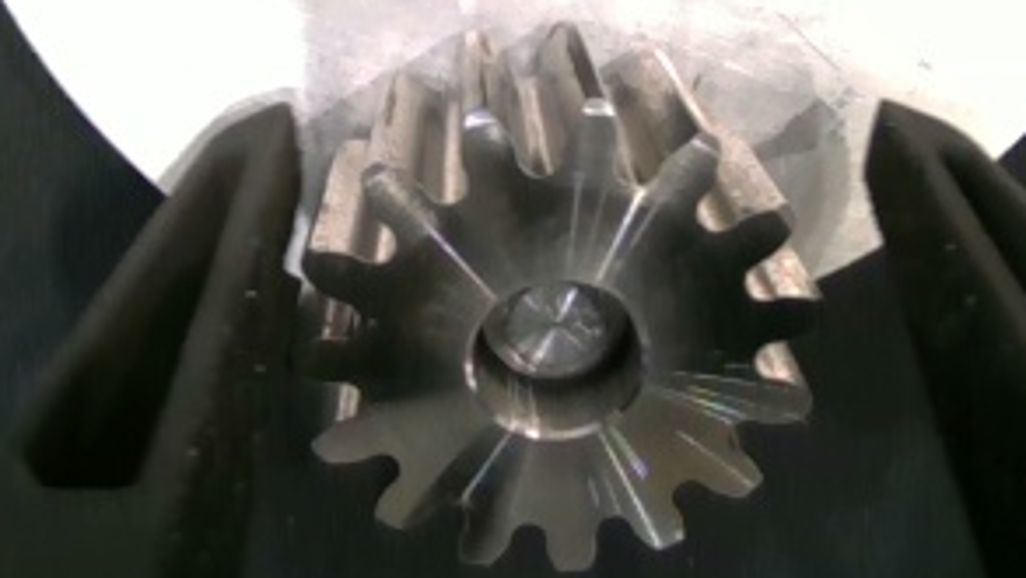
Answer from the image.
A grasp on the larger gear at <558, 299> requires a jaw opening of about 46 millimetres.
